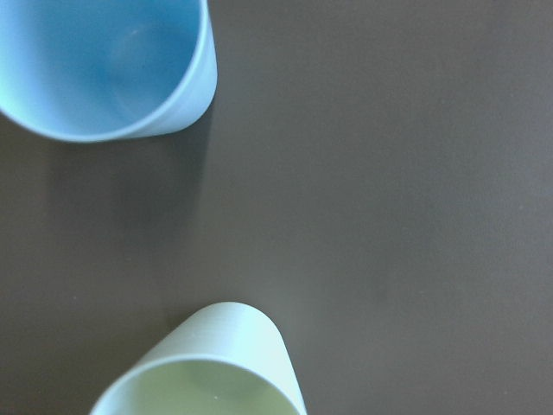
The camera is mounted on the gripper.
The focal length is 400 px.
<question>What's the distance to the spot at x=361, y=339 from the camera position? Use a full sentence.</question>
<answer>Seen from the camera, the spot at x=361, y=339 lies at a depth of 0.209m.</answer>
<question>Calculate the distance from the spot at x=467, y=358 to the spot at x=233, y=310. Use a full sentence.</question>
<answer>The straight-line distance between the spot at x=467, y=358 and the spot at x=233, y=310 is 0.126m.</answer>
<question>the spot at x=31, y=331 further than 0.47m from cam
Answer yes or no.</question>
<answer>no</answer>
